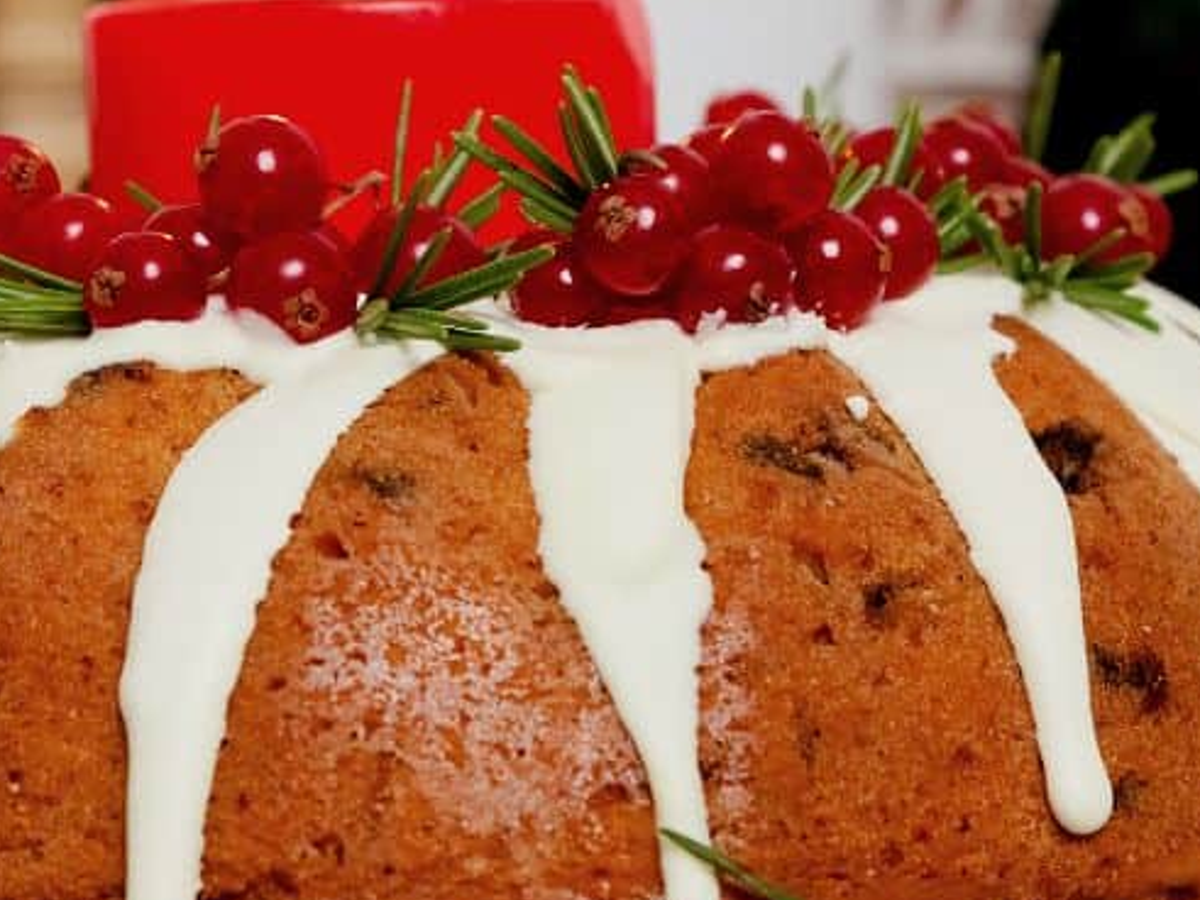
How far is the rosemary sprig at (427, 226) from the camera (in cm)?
72.6
